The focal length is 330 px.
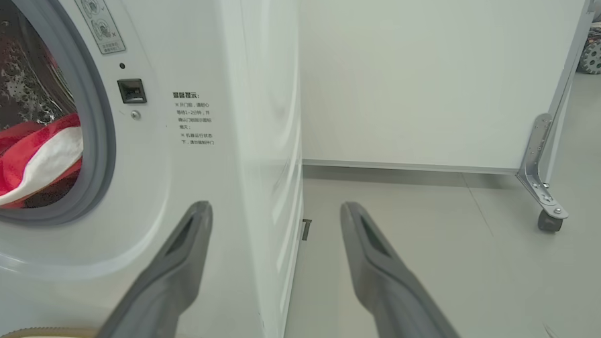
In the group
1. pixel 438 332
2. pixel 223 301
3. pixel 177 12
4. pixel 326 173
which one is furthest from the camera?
pixel 326 173

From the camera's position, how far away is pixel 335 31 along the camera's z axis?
81.5cm

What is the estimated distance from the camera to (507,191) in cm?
97.0

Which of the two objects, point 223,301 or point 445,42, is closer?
point 223,301

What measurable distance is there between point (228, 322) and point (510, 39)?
0.83m

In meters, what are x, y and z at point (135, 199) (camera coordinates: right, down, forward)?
(-0.176, 0.031, 0.329)

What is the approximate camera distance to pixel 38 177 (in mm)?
270

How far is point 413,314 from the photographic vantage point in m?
0.07

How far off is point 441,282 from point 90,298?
64.0cm

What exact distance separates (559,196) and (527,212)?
0.15 meters

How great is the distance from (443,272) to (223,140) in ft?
2.03

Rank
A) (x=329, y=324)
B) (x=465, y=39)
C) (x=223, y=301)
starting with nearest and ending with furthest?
(x=223, y=301), (x=329, y=324), (x=465, y=39)

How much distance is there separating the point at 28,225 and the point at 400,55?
0.81 meters

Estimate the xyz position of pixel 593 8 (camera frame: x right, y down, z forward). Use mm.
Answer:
(600, -329, 747)

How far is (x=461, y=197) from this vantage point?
95.0 cm

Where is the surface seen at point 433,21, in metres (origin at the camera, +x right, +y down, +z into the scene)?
(0.287, -0.323, 0.790)

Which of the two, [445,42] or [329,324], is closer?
[329,324]

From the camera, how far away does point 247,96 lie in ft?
0.96

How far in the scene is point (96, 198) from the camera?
13.13 inches

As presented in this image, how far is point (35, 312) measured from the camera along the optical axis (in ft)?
1.38

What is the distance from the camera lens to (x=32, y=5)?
250mm

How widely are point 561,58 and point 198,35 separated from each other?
0.87 meters
